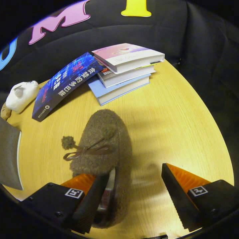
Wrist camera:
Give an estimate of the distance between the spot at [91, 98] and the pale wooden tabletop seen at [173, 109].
0.237m.
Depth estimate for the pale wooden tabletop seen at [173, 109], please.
0.237m.
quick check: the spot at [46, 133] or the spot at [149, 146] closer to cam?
The spot at [149, 146].
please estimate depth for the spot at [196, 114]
0.213m.
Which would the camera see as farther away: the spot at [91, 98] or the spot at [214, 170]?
The spot at [91, 98].
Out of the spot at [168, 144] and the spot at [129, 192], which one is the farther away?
The spot at [168, 144].
